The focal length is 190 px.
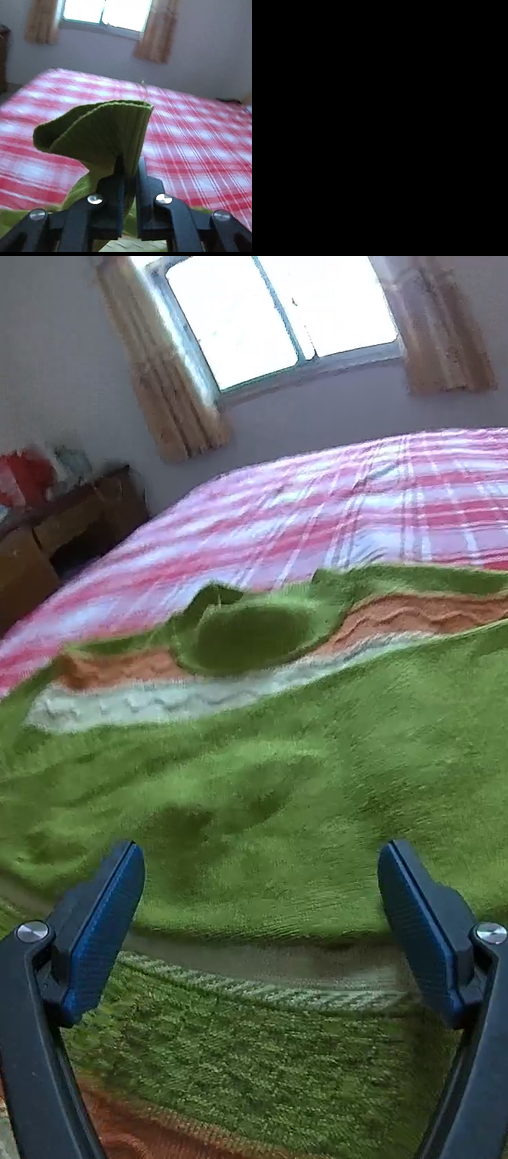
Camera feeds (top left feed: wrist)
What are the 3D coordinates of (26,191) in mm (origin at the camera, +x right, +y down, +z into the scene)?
(-210, 141, 341)

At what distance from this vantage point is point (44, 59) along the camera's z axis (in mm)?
1907

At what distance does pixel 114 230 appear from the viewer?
0.222 feet

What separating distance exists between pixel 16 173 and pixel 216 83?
2368 millimetres

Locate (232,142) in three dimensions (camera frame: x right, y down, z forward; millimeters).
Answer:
(499, 83, 784)

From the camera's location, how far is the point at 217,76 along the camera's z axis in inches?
83.48

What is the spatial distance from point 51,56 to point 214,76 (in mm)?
1980

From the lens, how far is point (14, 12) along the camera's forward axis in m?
1.582

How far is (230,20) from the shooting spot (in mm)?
1780

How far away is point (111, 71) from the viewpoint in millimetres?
2053

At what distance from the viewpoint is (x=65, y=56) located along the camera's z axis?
192.2cm

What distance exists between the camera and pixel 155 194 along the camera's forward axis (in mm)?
87

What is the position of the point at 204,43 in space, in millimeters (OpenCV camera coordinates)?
(924, -961, 1928)

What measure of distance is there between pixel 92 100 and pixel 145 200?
0.820 metres

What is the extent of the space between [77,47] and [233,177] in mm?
1929

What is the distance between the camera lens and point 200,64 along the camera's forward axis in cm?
204.3

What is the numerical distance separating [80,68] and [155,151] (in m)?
1.696

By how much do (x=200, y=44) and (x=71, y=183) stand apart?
2.127 m

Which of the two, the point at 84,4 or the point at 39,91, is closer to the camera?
the point at 39,91

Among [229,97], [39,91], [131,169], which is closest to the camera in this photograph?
[131,169]

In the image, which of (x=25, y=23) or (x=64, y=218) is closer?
(x=64, y=218)

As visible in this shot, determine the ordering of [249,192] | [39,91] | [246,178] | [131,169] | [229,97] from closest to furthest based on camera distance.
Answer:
1. [131,169]
2. [249,192]
3. [246,178]
4. [39,91]
5. [229,97]
